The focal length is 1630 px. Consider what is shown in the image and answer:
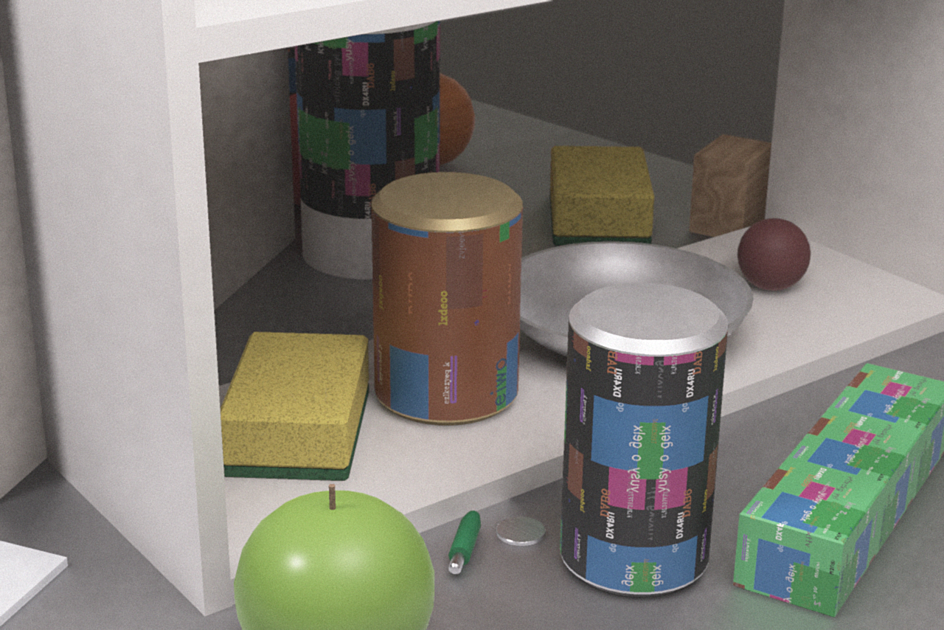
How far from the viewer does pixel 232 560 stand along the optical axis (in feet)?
2.298

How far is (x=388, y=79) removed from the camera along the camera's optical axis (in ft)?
3.148

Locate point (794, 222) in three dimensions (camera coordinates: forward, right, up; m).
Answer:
(1.049, 0.208, 0.060)

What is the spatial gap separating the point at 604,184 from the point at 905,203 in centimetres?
19.7

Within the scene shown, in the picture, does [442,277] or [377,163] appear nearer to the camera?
[442,277]

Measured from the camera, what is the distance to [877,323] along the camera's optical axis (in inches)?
36.50

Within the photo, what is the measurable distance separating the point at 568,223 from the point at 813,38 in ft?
0.628

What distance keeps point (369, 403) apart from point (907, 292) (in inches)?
13.53

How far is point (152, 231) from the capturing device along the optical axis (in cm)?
63.2

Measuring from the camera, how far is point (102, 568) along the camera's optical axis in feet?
2.353

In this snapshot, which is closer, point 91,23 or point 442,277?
point 91,23

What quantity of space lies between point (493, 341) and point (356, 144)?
0.225 metres

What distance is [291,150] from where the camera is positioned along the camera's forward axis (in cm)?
107.9

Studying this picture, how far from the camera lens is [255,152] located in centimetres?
99.2

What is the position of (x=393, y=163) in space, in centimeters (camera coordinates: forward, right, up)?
(98.2, -4.7, 9.1)

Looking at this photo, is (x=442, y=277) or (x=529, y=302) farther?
(x=529, y=302)

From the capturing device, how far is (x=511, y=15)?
5167mm
